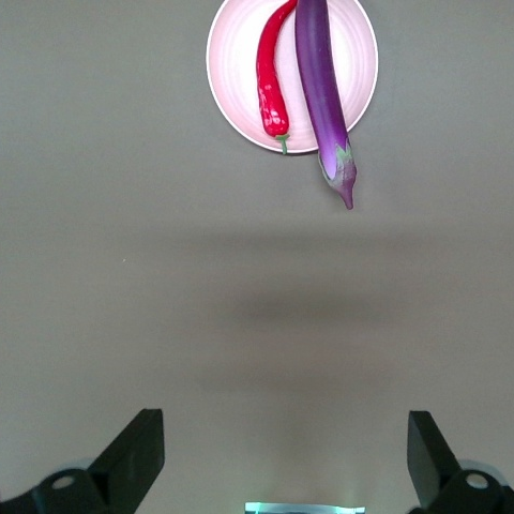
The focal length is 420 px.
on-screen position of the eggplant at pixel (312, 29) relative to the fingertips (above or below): above
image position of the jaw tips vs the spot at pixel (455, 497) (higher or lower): higher
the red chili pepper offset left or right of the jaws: 4.0 cm to the left
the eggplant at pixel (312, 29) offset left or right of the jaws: 0.8 cm to the right
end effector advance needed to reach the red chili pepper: 33.7 cm
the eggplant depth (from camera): 44.0 cm
